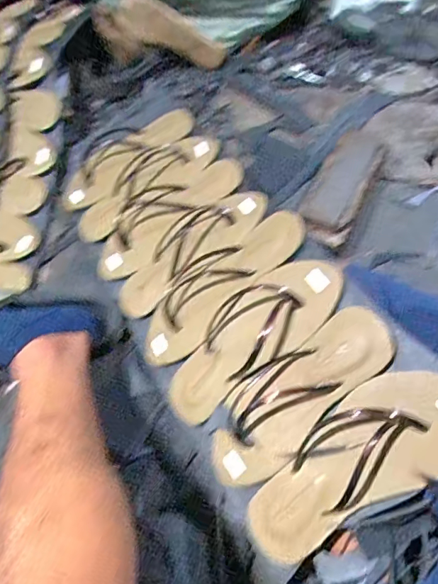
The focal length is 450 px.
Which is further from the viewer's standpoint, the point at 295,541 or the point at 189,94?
the point at 189,94

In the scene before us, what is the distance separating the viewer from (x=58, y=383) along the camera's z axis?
483 millimetres

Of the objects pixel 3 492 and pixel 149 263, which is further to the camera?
pixel 149 263

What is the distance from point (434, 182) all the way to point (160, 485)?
0.624 m

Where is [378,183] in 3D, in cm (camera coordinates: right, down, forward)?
(25.6, -17.5, 72.6)

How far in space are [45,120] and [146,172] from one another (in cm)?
23.2

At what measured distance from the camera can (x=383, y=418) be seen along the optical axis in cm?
41.7

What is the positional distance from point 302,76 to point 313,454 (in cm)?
76.8

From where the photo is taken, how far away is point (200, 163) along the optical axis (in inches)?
26.45

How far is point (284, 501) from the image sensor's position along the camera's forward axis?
45.2 centimetres

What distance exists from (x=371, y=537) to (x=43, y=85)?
0.830 m

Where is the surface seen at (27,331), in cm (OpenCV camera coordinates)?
(-24.9, 5.1, 58.8)

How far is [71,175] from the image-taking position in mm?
773

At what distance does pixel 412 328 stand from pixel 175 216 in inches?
14.05

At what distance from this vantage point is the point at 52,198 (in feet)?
2.473

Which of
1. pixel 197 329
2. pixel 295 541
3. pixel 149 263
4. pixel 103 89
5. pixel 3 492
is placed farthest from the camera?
pixel 103 89

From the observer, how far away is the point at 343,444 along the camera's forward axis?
0.437m

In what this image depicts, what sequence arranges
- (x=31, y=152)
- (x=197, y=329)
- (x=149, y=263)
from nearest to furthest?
(x=197, y=329) → (x=149, y=263) → (x=31, y=152)

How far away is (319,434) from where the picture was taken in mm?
450

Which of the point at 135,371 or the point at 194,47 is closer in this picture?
the point at 135,371

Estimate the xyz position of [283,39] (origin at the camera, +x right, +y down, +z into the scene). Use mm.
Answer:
(136, -537, 961)

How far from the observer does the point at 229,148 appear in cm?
82.3
